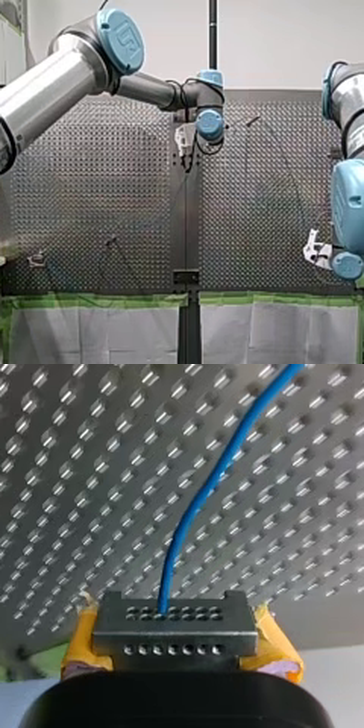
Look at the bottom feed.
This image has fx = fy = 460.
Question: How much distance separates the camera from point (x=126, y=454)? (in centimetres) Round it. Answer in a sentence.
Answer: From the viewpoint of this photo, point (x=126, y=454) is 24 centimetres away.

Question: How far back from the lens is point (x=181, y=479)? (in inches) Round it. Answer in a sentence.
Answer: The estimated depth of point (x=181, y=479) from the camera is 10 inches.

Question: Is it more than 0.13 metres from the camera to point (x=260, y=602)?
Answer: yes

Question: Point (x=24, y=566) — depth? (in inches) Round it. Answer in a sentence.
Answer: The distance between the lens and point (x=24, y=566) is 12 inches.

